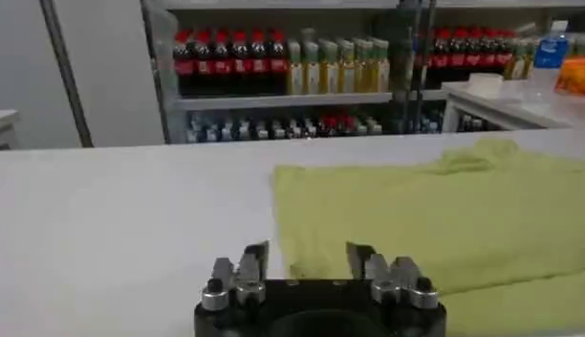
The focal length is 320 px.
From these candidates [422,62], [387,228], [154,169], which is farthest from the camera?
[422,62]

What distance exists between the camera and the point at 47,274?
11.12 inches

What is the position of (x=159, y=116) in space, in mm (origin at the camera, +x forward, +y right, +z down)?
(1842, -781, -305)

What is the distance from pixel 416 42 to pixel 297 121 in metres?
0.585

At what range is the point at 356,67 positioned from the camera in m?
1.298

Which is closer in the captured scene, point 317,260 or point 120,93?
point 317,260

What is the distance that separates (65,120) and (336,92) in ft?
5.098

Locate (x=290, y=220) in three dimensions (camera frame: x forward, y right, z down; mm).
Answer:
(361, -3, 60)

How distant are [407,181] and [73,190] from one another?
464mm

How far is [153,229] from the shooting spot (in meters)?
0.347

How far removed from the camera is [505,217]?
35.9cm

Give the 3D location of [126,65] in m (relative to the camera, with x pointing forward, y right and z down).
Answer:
(1.716, -0.906, -0.561)

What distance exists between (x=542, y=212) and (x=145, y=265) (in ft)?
1.446

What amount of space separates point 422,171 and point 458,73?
3.701 ft

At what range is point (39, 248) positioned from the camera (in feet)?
1.039

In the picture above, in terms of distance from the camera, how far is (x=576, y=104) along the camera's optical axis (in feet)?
2.836

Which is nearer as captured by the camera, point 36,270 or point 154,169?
point 36,270

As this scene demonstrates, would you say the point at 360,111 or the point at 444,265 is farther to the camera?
the point at 360,111

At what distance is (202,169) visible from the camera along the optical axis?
0.490 meters

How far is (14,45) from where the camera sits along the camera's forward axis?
1.619m

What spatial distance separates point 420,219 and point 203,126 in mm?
1249

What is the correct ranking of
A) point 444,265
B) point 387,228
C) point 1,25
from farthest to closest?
point 1,25 → point 387,228 → point 444,265

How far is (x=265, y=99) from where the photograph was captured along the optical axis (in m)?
1.258
